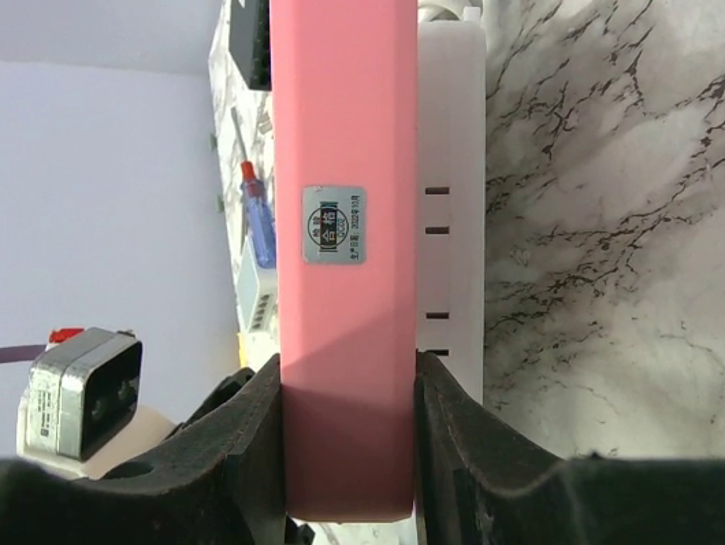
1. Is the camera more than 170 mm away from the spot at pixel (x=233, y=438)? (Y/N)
N
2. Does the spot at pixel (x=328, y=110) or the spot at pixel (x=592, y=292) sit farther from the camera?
spot at pixel (x=592, y=292)
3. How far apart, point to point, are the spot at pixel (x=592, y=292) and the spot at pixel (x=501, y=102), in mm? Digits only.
89
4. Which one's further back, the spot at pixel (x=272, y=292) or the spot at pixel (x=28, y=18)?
spot at pixel (x=28, y=18)
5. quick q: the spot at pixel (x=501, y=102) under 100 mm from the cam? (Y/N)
N
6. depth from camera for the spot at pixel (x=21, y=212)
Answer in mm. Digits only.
741
